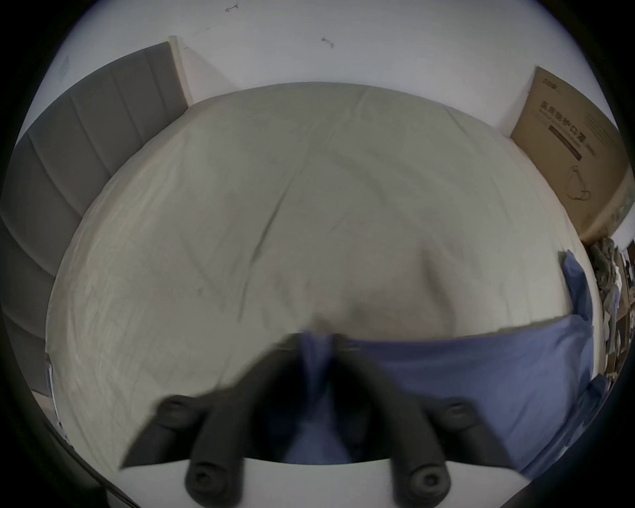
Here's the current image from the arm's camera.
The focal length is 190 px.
Input: Can you tell me whether the point at column 188, row 257 or the point at column 285, row 120 is closer to the camera?
Output: The point at column 188, row 257.
Input: From this vantage point, how far off is the point at column 180, row 353?
Output: 0.112 metres.
Input: Which is the more faraway one, the point at column 279, row 124 or the point at column 213, row 228?
Output: The point at column 279, row 124.
Input: From the camera, how far is the point at column 379, row 210?
Output: 0.177 metres.
Input: I'm wondering how far the point at column 188, row 257 is from the point at column 285, row 120.
Output: 0.305 metres.
Input: Estimate the distance from the camera to the point at column 165, row 241.
Output: 0.164 metres.
